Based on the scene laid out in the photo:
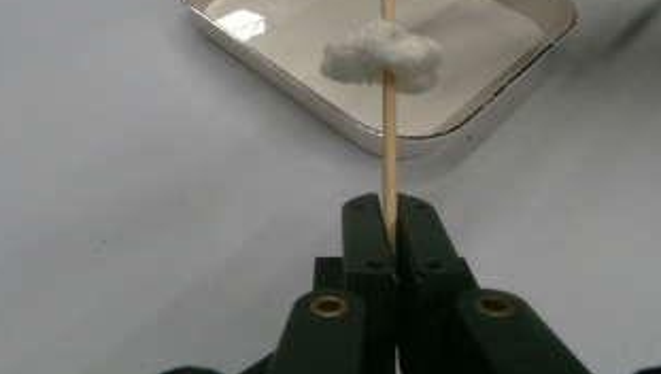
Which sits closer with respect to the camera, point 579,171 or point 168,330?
point 168,330

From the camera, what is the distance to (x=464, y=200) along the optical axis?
0.566ft

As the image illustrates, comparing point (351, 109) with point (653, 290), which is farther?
point (351, 109)

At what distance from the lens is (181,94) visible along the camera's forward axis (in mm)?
195

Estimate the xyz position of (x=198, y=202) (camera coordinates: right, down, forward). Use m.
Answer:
(-0.046, 0.006, 0.163)

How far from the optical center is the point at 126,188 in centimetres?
16.4

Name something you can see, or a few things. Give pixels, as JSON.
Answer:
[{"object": "thin wooden stick", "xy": [390, 120]}]

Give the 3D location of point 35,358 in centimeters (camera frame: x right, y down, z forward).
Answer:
(-8.3, 4.8, 12.7)

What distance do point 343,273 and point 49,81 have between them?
0.18 m

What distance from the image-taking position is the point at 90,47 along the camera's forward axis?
0.684ft

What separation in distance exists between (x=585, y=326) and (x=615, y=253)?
3.4 centimetres

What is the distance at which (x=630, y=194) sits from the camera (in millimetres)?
180

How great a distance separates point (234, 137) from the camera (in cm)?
18.3

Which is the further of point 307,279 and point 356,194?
point 356,194

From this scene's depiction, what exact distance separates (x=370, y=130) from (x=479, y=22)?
119mm

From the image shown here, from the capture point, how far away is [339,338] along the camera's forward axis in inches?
2.43

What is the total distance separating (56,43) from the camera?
20.9cm

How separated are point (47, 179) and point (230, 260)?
0.07m
